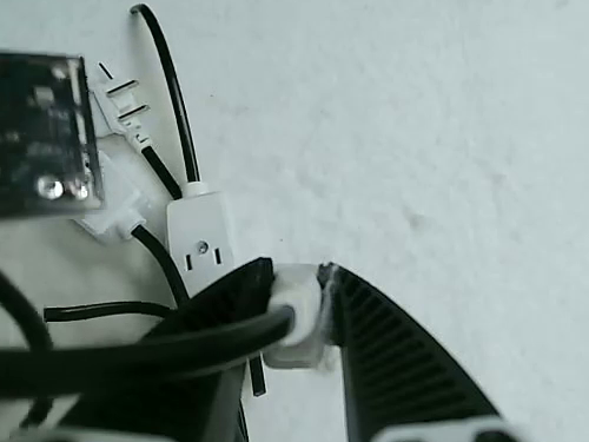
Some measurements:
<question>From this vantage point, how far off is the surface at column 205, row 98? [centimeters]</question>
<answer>The camera is 27.4 centimeters from the surface at column 205, row 98.</answer>
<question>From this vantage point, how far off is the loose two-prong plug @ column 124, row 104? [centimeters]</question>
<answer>The camera is 26.6 centimeters from the loose two-prong plug @ column 124, row 104.</answer>
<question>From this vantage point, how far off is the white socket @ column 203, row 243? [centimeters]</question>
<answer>The camera is 22.4 centimeters from the white socket @ column 203, row 243.</answer>
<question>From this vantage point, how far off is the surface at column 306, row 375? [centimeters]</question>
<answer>The camera is 22.5 centimeters from the surface at column 306, row 375.</answer>
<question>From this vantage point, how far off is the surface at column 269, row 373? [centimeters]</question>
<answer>The camera is 22.6 centimeters from the surface at column 269, row 373.</answer>
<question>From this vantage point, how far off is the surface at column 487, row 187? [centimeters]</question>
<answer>The camera is 25.2 centimeters from the surface at column 487, row 187.</answer>
